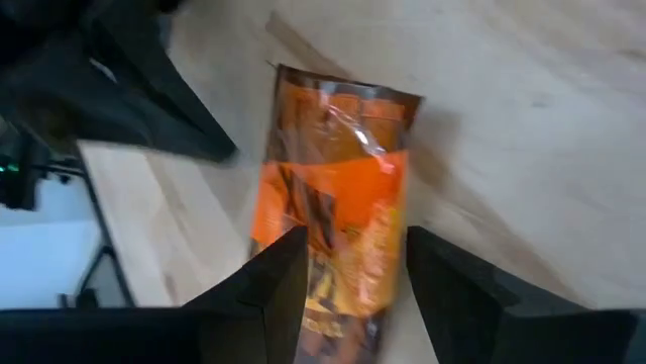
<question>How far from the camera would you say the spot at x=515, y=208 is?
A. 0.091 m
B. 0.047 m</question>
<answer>A. 0.091 m</answer>
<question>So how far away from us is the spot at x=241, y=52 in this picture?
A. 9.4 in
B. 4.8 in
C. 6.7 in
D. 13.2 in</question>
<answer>C. 6.7 in</answer>
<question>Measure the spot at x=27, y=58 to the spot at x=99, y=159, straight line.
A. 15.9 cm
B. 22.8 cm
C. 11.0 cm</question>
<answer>B. 22.8 cm</answer>
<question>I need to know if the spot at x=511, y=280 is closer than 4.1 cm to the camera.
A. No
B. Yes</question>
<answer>A. No</answer>
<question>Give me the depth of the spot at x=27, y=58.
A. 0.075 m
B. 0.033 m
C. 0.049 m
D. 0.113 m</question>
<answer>D. 0.113 m</answer>
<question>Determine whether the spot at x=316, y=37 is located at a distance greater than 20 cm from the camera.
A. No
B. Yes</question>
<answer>A. No</answer>
